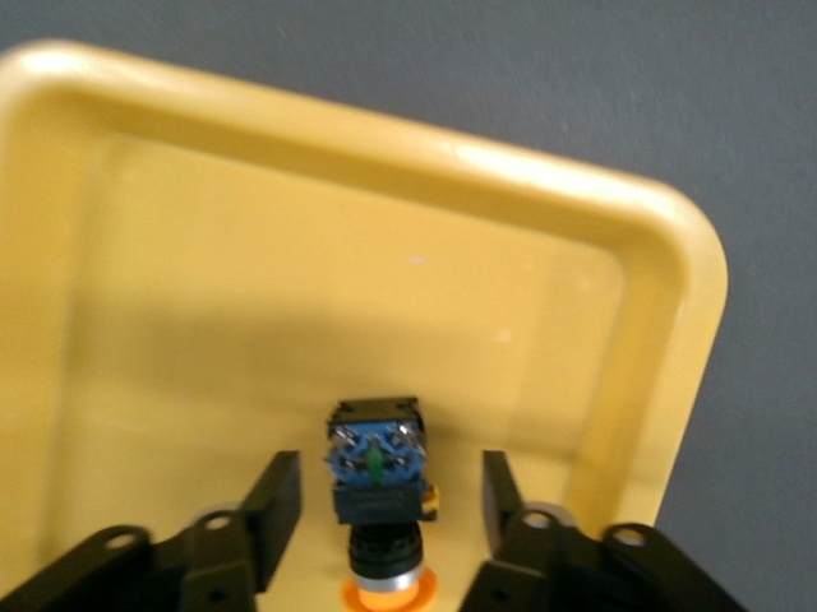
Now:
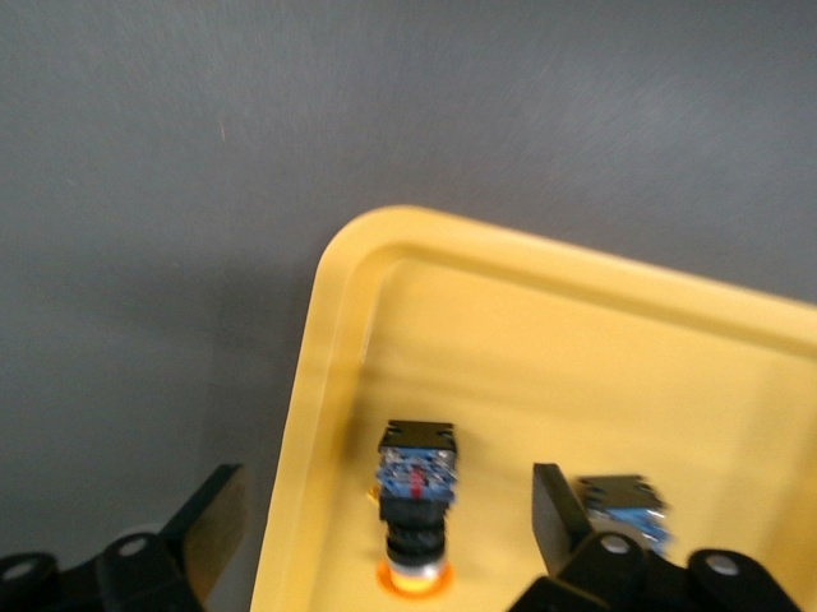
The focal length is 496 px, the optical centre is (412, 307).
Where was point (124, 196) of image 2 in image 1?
out of view
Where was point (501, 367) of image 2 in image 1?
[239, 268]
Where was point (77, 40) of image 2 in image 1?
out of view
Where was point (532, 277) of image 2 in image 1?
[239, 138]
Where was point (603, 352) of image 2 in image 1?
[356, 245]
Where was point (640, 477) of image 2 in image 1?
[413, 400]
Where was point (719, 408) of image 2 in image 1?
[500, 311]
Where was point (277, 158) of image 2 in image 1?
out of view
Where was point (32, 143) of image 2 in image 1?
out of view
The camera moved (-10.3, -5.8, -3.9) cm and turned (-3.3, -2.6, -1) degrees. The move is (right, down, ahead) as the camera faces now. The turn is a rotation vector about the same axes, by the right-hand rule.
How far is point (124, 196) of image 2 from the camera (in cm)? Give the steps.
In image 1: out of view, so can't triangulate
Depth by eye ≈ 23.9 cm
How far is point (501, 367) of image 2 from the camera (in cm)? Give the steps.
In image 1: (239, 268)
Lens distortion: small
Without the rotation = (239, 268) rotated by (3.3, 2.6, 1) degrees = (264, 237)
Parallax in x = 264 − 501 = -237 px
Pixels from centre = 264 − 412 = -148 px
Depth = (focal length × move right − pixels from centre × move ahead) / parallax = (496 × (-10.3) − (-148) × (-3.9)) / (-237) = (-5108.8 − 577.2) / (-237) = -5686 / (-237) = 24.0 cm
